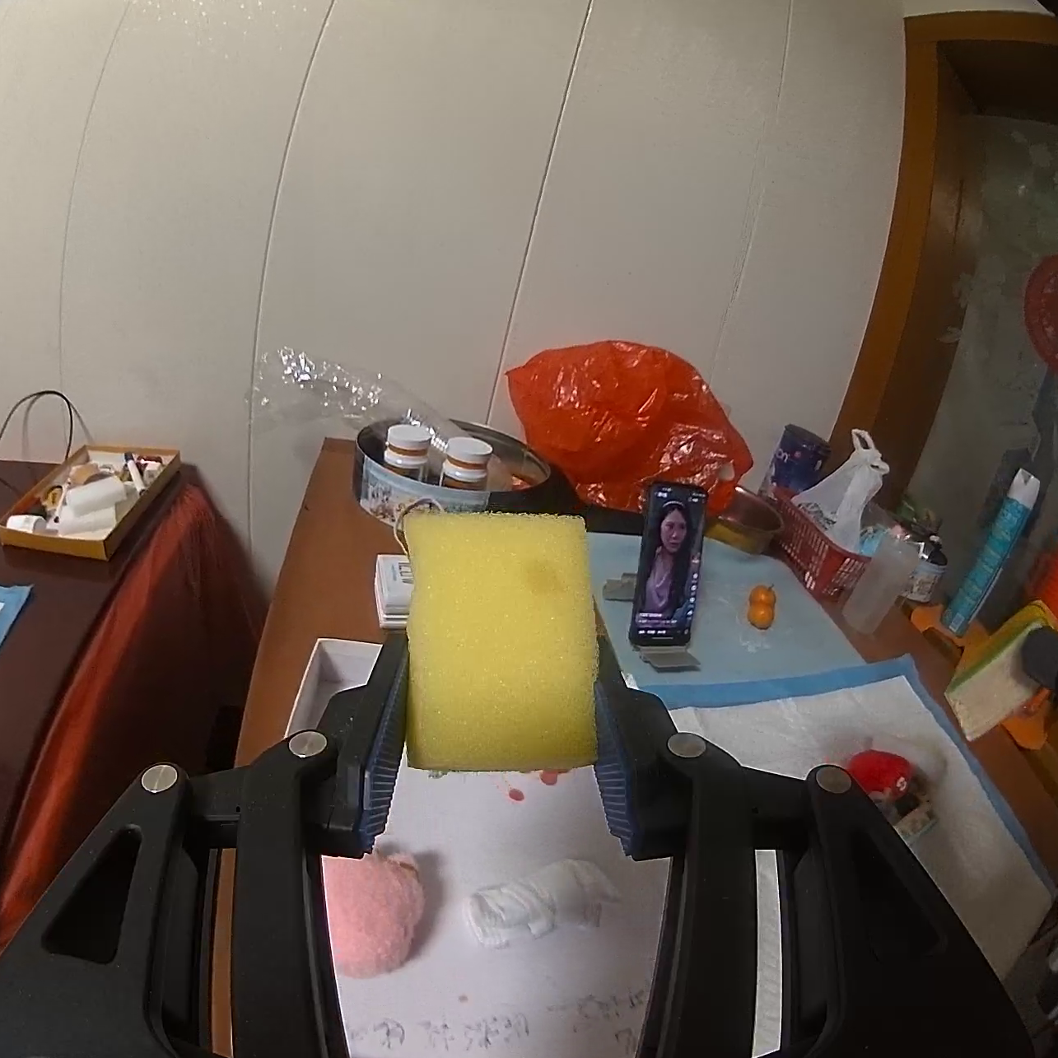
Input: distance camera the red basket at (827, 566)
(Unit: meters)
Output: 0.649 meters.
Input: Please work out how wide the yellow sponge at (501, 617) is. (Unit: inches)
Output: 1.5 inches.
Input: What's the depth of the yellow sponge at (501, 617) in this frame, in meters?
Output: 0.104 meters.
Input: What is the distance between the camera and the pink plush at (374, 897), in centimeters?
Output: 19.6 centimeters.
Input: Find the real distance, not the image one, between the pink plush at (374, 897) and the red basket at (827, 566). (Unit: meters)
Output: 0.734 meters.
